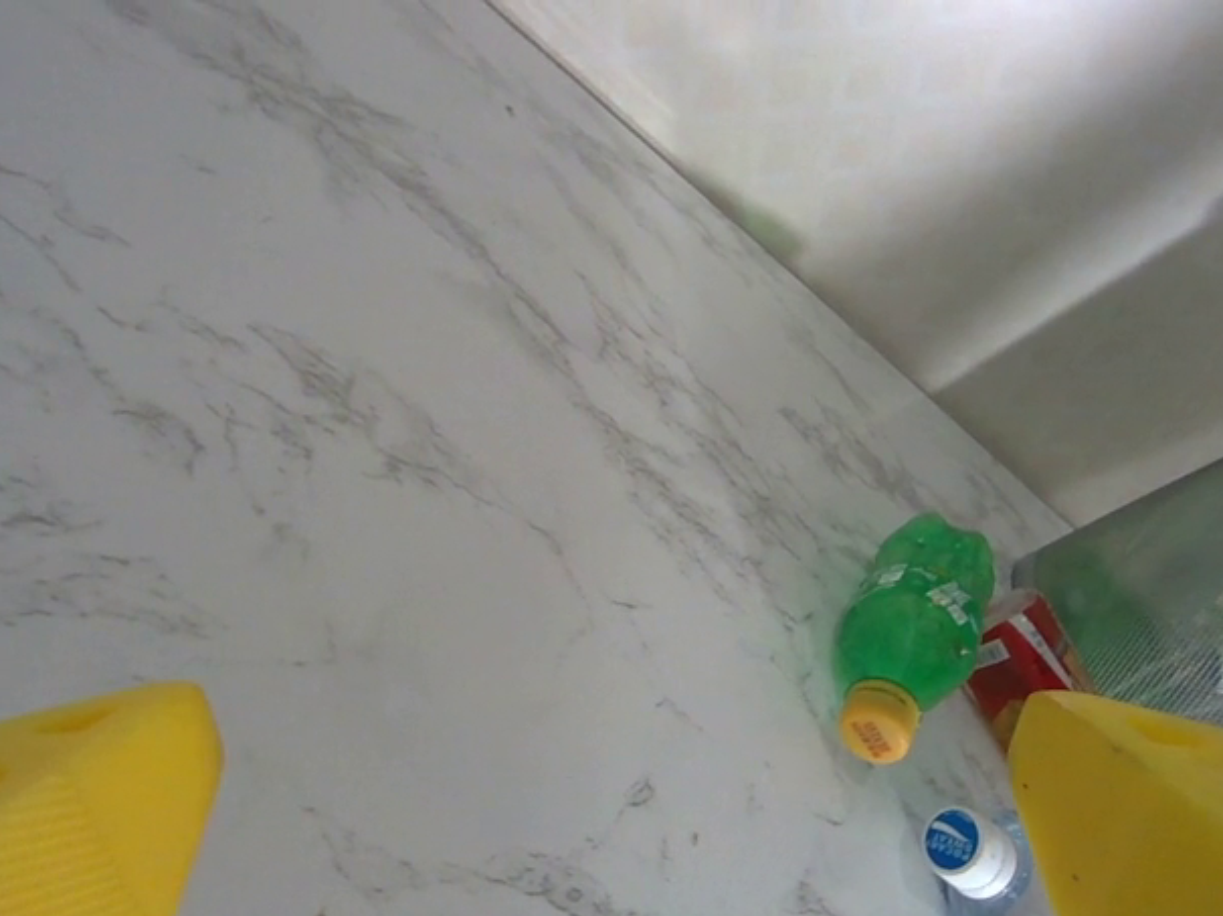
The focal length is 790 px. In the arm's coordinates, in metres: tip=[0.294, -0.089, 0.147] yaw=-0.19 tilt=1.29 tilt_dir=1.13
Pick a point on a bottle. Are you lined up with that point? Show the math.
Bottle: pixel (906, 637)
Spot straight below the gripper: (217, 896)
Gap right in the picture ≈ 0.248 m
Gap up in the picture ≈ 0.133 m
Picture right, in the arm's axes = (cos(yaw), sin(yaw)) = (cos(-0.19), sin(-0.19)) = (0.982, -0.189)
Picture up, in the arm's axes = (-sin(yaw), cos(yaw)) = (0.189, 0.982)
Move = gap right · picture right + gap up · picture up = 0.248 · (0.982, -0.189) + 0.133 · (0.189, 0.982) = (0.269, 0.084) m
Goal = tip + move = (0.294, -0.089) + (0.269, 0.084) = (0.563, -0.005) m
Length of the move = √(0.269² + 0.084²) = 0.282 m
Lined up (within 0.02 m)? 0.282 ≥ 0.02, so no
